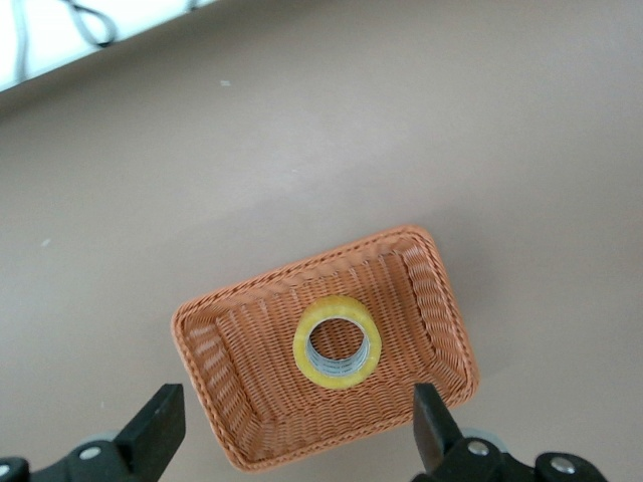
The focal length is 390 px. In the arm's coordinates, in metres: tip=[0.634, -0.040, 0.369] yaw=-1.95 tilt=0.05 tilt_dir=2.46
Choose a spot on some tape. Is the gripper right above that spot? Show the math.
Tape: pixel (332, 374)
Where the gripper would land: (320, 261)
Error right in the picture ≈ 0.012 m
Error up in the picture ≈ -0.148 m
Picture right, in the arm's axes = (cos(yaw), sin(yaw)) = (cos(-1.95), sin(-1.95)) = (-0.370, -0.929)
Picture up, in the arm's axes = (-sin(yaw), cos(yaw)) = (0.929, -0.370)
Move = error right × picture right + error up × picture up = 0.012 × (-0.370, -0.929) + (-0.148) × (0.929, -0.370) = (-0.142, 0.044) m
Goal = tip + move = (0.634, -0.040) + (-0.142, 0.044) = (0.492, 0.004) m
Length of the move = √((-0.142)² + 0.044²) = 0.149 m
Lined up (within 0.02 m)? 0.149 ≥ 0.02, so no
